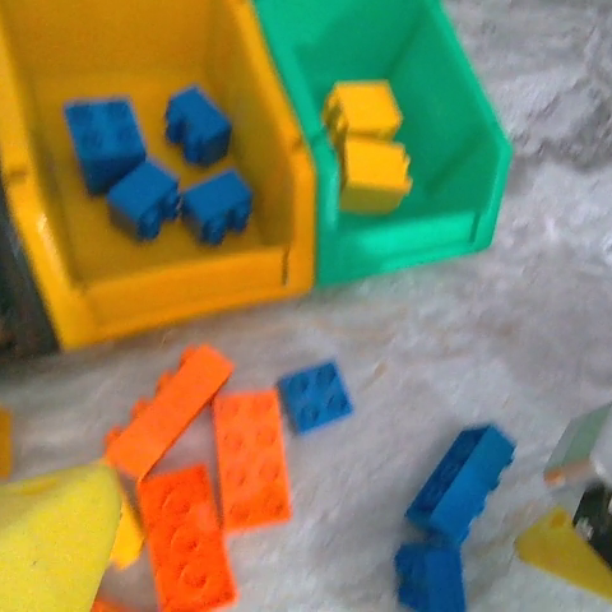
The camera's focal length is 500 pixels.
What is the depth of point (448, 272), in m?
0.337
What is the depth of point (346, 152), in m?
0.296
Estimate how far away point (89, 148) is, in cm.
23.6
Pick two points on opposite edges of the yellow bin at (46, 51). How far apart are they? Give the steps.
Actual span ~ 12.2 cm
Edge pixels: (3, 177), (291, 109)
Apparent span = sqrt((291 - 3)**2 + (177 - 109)**2) = 296 px
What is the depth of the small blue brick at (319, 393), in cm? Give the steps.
Actual span ~ 3.3 cm
Edge pixels: (286, 408), (343, 383)
Apparent span = sqrt((343 - 286)**2 + (408 - 383)**2) = 62 px
Distance = focal length * actual span / apparent span = 500 * 3.3 / 62 = 26.6 cm
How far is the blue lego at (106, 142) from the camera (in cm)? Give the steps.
Actual span ~ 3.1 cm
Edge pixels: (75, 152), (140, 132)
Apparent span = sqrt((140 - 75)**2 + (152 - 132)**2) = 68 px
Distance = focal length * actual span / apparent span = 500 * 3.1 / 68 = 22.8 cm
